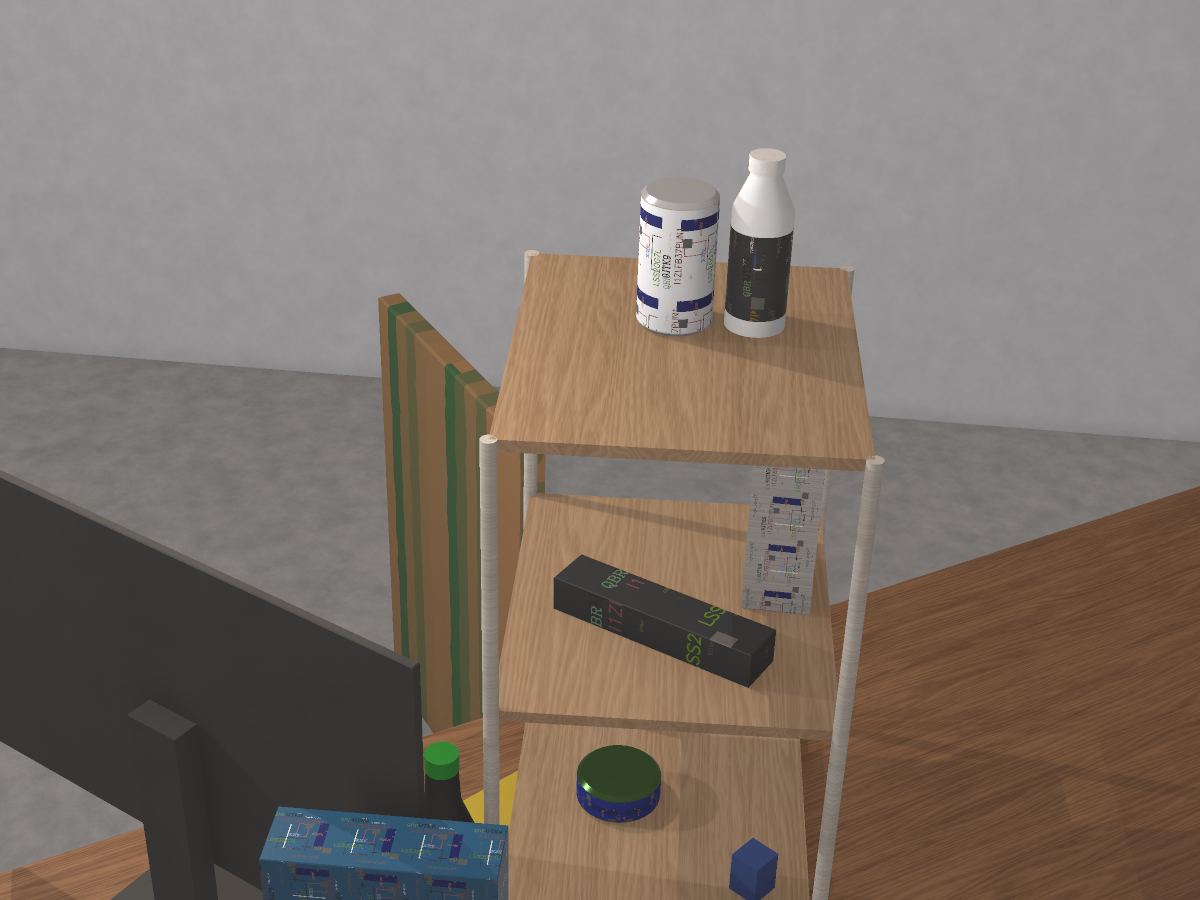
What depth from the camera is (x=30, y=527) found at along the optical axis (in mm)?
1431

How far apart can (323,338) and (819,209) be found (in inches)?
51.64

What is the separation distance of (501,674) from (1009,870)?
572mm

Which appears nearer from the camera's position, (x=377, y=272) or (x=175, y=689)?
(x=175, y=689)

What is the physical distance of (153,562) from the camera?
1349mm

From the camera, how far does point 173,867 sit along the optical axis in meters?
1.482

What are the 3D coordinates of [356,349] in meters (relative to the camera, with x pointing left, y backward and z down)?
(0.628, -4.412, -0.259)

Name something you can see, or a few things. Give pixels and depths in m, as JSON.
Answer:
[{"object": "box", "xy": [782, 538], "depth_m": 1.530}]

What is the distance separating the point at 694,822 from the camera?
1.712m

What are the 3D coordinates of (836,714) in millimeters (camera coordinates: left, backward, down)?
(-196, -1416, 219)

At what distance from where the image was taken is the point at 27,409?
167.64 inches

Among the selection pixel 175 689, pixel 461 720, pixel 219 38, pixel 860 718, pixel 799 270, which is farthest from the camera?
pixel 219 38

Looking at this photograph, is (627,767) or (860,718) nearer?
(627,767)

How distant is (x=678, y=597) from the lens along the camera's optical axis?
5.008 feet

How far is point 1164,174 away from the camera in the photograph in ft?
12.895

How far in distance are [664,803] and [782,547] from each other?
35.0cm

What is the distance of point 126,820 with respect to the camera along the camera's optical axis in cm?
302.2

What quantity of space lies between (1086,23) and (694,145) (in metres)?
0.916
